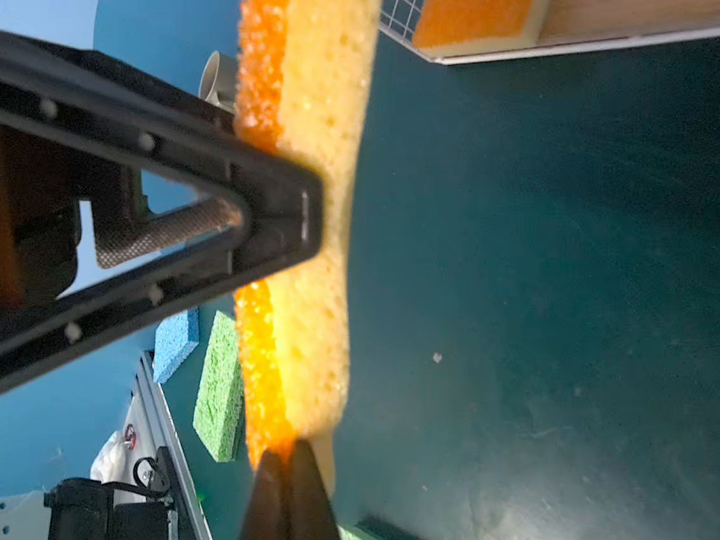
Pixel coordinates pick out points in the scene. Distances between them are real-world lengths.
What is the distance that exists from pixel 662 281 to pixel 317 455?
0.507 ft

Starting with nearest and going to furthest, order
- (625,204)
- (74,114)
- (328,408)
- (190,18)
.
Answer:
(74,114) → (328,408) → (625,204) → (190,18)

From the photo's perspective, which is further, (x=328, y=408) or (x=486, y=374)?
(x=486, y=374)

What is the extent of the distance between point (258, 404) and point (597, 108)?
0.199 meters

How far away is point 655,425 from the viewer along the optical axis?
0.604 ft

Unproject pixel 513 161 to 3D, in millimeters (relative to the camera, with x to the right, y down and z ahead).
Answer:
(77, -55, 240)

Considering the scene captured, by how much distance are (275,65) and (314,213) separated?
1.01 inches

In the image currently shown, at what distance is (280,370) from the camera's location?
0.090 metres

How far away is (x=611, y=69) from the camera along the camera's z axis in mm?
210

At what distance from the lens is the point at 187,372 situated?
53.2 centimetres

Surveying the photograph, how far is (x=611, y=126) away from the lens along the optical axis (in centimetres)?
20.7

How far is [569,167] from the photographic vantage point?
0.218m

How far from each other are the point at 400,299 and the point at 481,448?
0.088 meters

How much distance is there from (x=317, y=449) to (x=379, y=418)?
192 millimetres

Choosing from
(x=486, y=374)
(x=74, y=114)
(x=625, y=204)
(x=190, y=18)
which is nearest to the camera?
(x=74, y=114)

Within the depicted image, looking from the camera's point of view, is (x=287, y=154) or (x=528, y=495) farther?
(x=528, y=495)

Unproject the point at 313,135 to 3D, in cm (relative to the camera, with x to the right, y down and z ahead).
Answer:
(-0.9, -2.3, 7.5)

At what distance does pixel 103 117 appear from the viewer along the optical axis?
0.204ft

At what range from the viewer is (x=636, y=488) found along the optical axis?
0.609ft

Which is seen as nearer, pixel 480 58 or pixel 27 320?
pixel 27 320

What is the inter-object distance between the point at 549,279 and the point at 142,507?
1.488 feet

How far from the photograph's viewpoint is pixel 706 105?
0.184 meters

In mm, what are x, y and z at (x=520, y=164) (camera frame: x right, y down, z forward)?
(79, -52, 236)
